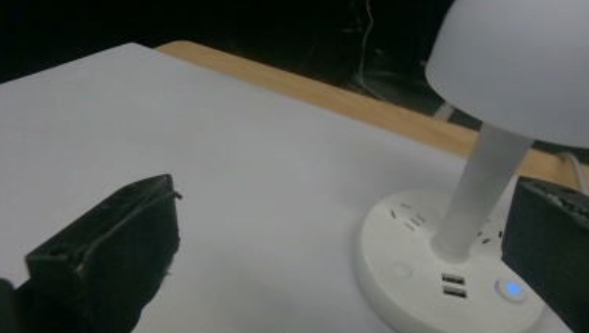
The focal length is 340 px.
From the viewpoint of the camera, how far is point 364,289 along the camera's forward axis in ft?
0.689

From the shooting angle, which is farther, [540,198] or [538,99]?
[538,99]

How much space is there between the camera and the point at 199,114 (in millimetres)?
387

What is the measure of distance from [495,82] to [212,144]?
27.6 centimetres

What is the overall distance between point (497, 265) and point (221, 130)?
28.0 centimetres

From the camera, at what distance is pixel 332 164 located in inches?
12.79

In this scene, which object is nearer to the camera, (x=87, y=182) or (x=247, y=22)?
(x=87, y=182)

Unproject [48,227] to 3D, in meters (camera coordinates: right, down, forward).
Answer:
(-0.185, 0.046, 0.256)

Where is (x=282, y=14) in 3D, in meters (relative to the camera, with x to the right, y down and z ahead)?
(-0.050, -0.682, 1.508)

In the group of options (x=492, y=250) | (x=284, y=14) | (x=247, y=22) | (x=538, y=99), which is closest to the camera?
(x=538, y=99)

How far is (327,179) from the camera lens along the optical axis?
308mm

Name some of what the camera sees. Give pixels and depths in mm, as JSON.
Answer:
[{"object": "round button", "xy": [401, 270], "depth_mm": 201}, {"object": "blue-lit button", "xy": [512, 289], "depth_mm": 189}]

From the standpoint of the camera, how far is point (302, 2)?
1554 millimetres

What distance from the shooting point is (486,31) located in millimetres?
116

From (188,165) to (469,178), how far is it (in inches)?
9.39

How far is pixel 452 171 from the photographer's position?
32.1 cm

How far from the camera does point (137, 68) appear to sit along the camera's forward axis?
475mm

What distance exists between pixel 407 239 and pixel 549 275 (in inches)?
5.86
